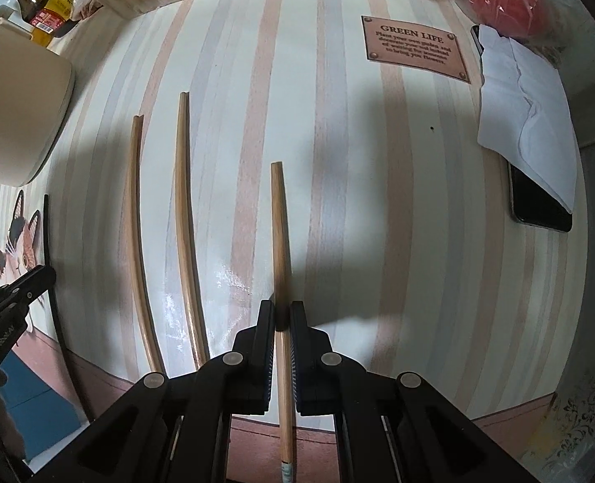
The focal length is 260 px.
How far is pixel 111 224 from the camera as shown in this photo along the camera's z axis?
141 millimetres

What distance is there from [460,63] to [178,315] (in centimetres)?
25.1

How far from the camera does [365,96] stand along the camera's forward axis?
4.98 inches

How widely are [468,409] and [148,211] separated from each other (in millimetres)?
250

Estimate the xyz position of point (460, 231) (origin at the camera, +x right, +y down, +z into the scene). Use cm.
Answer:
(9.0, -0.6, 12.1)

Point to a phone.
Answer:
[538, 206]

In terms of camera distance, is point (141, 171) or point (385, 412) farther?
point (141, 171)

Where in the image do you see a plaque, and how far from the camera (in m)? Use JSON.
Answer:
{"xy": [415, 47], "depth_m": 0.122}

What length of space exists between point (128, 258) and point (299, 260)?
0.359 feet

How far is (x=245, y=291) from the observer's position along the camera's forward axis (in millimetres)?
132

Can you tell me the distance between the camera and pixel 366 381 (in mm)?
65

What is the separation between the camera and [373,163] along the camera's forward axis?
0.415ft

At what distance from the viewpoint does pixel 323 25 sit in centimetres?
12.8

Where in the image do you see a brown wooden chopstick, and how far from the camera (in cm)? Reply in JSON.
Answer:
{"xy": [279, 231], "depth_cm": 13.0}

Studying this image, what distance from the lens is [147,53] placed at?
141 mm

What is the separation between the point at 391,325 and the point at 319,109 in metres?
0.12

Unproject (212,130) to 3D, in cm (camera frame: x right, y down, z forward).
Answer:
(-4.9, -6.5, 13.5)

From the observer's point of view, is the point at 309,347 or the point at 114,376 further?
the point at 114,376

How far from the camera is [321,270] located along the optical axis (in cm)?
12.9

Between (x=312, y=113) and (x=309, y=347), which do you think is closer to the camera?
(x=309, y=347)
